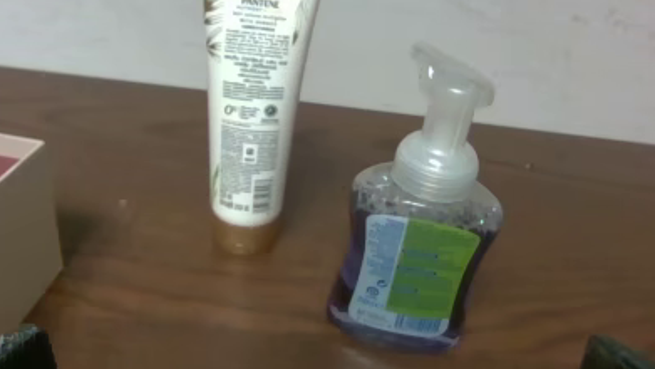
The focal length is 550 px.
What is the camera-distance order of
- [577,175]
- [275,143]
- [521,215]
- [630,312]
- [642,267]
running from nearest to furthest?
1. [275,143]
2. [630,312]
3. [642,267]
4. [521,215]
5. [577,175]

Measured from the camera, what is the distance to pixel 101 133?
0.495 meters

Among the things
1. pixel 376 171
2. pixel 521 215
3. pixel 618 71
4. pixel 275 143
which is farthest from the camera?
pixel 618 71

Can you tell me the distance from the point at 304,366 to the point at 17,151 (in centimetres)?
20.1

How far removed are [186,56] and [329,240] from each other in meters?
0.302

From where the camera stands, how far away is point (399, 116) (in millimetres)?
617

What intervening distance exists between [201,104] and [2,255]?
32.9 centimetres

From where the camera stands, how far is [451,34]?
58.0cm

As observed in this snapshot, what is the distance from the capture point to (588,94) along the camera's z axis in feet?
2.023

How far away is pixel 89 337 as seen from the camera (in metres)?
0.299

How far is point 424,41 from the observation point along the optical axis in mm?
584

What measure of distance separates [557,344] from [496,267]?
0.074 metres

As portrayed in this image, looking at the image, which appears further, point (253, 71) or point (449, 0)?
point (449, 0)

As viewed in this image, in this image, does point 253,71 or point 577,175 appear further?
point 577,175

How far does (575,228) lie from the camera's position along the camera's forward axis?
1.536 feet

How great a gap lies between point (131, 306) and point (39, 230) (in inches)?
2.72

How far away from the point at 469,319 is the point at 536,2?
366 mm

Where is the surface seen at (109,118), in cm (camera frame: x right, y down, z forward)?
(-21.3, -6.5, 52.3)

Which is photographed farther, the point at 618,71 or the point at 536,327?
the point at 618,71

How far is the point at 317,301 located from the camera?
351mm

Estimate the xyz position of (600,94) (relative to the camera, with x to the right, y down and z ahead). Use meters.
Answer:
(0.306, -0.101, 0.617)

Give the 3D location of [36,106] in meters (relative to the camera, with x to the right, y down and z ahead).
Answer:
(-0.287, -0.077, 0.522)

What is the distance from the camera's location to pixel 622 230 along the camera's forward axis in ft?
1.563
